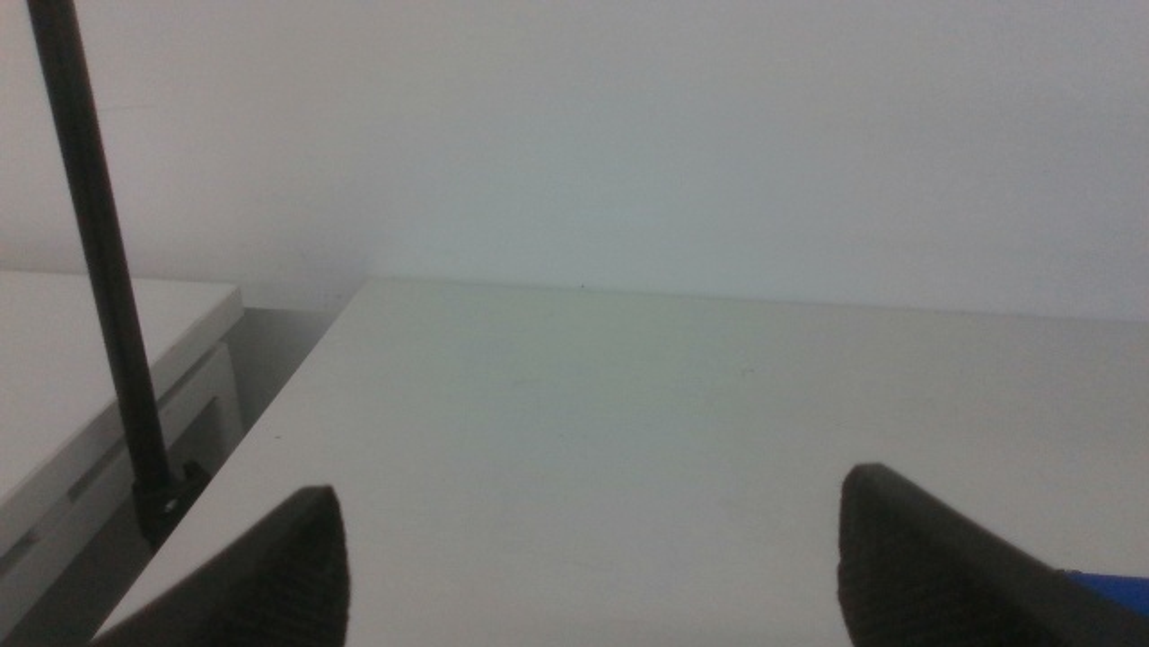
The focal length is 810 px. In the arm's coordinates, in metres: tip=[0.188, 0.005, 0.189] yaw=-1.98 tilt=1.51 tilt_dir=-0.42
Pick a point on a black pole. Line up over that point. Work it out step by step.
Black pole: pixel (99, 270)
Going straight down, the gripper lands: below the image
Error right in the image ≈ -0.250 m
Error up in the image ≈ 0.311 m
Image right, in the arm's axes = (cos(yaw), sin(yaw)) = (cos(-1.98), sin(-1.98)) = (-0.398, -0.917)
Image up, in the arm's axes = (-sin(yaw), cos(yaw)) = (0.917, -0.398)
Move = error right · image right + error up · image up = -0.250 · (-0.398, -0.917) + 0.311 · (0.917, -0.398) = (0.385, 0.105) m
Goal = tip + move = (0.188, 0.005) + (0.385, 0.105) = (0.573, 0.110) m
Length of the move = √(0.385² + 0.105²) = 0.399 m
Lined up before moving (within 0.02 m)? 0.399 ≥ 0.02, so no
